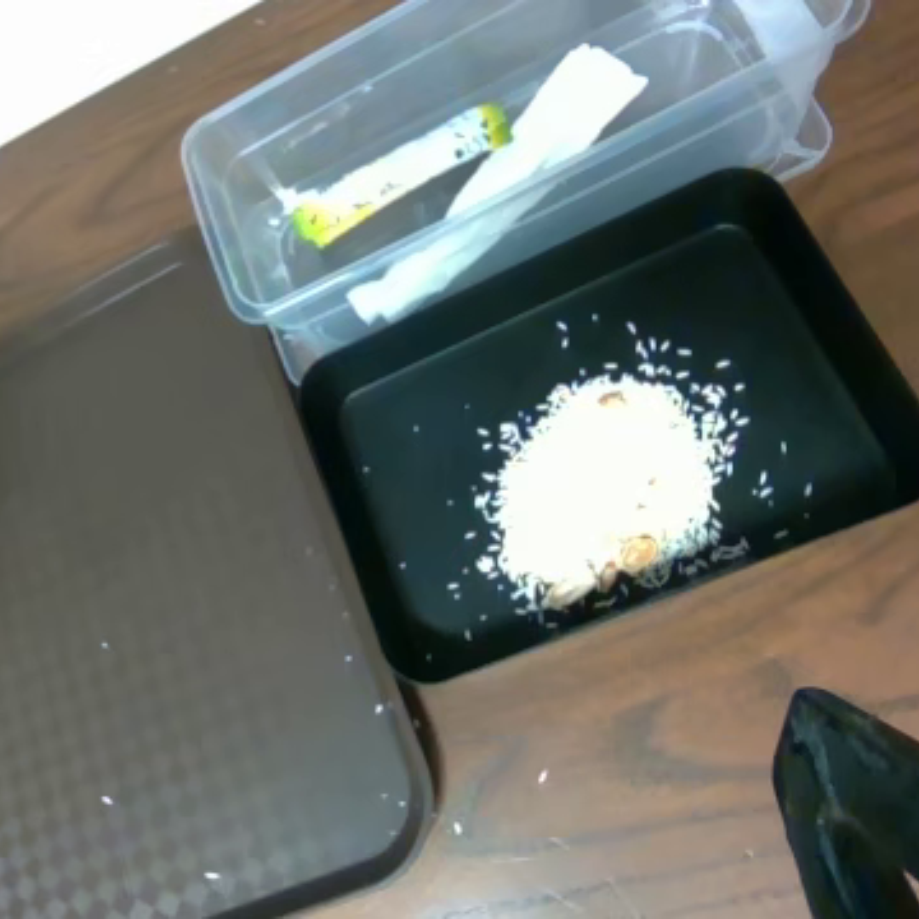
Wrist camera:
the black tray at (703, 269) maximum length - 11.0 inches.
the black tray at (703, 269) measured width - 7.5 inches.
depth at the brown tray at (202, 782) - 18.2 inches.
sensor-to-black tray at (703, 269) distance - 17.5 inches.
